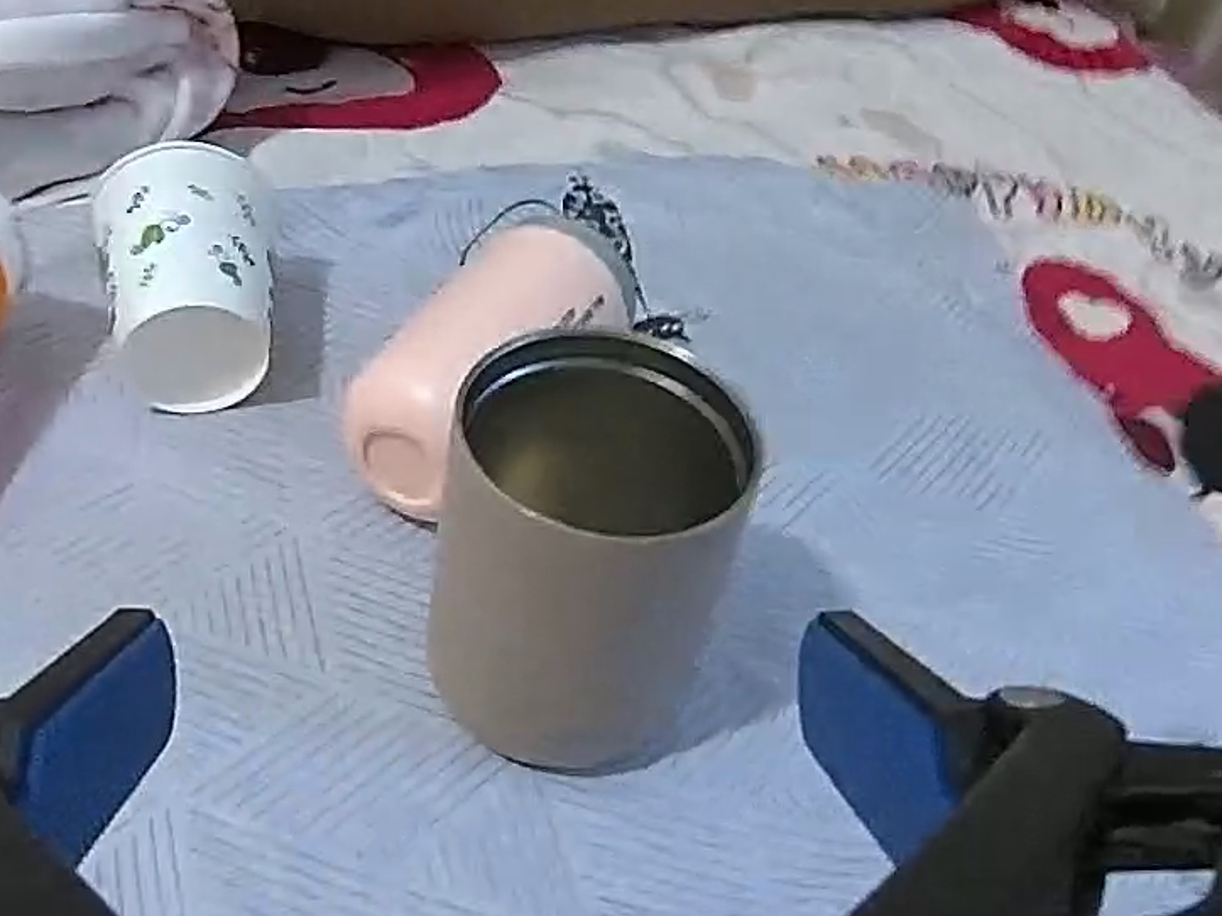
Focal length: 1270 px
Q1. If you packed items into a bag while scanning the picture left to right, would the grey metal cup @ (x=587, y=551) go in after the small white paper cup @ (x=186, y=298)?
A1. Yes.

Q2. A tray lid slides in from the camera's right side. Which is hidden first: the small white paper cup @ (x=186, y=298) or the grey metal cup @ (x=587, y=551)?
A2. The grey metal cup.

